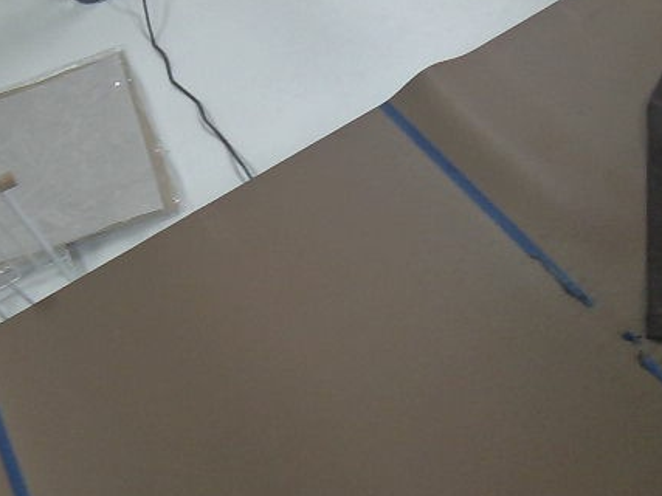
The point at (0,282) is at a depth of 26.5in.
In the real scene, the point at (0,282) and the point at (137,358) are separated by 8.6in, point to point.
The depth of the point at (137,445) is 19.9in.
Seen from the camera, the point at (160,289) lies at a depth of 22.6in.
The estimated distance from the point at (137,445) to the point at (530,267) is 12.5in.
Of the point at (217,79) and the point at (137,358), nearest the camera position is the point at (137,358).
